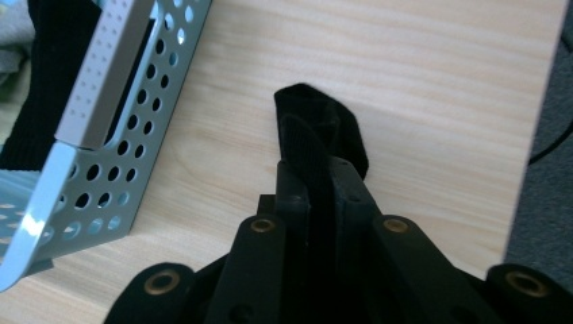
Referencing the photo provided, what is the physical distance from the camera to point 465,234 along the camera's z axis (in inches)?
6.61

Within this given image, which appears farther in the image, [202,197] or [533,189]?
[533,189]

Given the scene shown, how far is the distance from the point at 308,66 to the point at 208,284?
15.6 centimetres

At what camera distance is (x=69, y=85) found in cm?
17.4

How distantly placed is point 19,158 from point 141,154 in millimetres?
66

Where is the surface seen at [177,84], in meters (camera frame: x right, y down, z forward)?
(-0.070, -0.051, 0.191)

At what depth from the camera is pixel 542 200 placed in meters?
0.779

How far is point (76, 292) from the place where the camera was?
0.195 meters

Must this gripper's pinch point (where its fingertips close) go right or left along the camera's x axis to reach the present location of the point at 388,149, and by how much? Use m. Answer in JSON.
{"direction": "right", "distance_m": 0.054}

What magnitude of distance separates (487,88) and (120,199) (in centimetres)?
22.9

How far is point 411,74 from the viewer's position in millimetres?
180

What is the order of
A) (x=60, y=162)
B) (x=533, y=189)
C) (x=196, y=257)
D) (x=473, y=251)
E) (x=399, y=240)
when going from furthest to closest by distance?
1. (x=533, y=189)
2. (x=196, y=257)
3. (x=473, y=251)
4. (x=60, y=162)
5. (x=399, y=240)

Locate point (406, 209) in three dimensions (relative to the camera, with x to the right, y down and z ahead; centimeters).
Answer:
(7.2, 2.8, 17.4)

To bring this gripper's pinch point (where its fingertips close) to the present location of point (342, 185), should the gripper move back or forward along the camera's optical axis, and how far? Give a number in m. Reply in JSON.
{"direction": "back", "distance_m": 0.025}

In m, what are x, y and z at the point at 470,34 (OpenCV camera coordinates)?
(0.114, -0.079, 0.178)

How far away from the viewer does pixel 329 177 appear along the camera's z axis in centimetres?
9.4

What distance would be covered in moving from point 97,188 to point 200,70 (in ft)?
0.321

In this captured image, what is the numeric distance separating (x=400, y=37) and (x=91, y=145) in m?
0.180

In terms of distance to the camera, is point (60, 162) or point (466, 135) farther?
point (466, 135)

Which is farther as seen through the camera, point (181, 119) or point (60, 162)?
point (181, 119)

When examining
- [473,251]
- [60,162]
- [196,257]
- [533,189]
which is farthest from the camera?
[533,189]

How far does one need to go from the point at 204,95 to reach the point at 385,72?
11.8cm

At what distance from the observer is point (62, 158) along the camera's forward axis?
11.4 centimetres

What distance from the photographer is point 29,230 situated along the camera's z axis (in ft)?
0.367

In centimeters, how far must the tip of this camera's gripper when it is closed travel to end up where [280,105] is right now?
8.1

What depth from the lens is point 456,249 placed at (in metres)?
0.168

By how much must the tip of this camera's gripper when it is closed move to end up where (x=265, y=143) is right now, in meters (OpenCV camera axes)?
(-0.022, -0.020, 0.076)
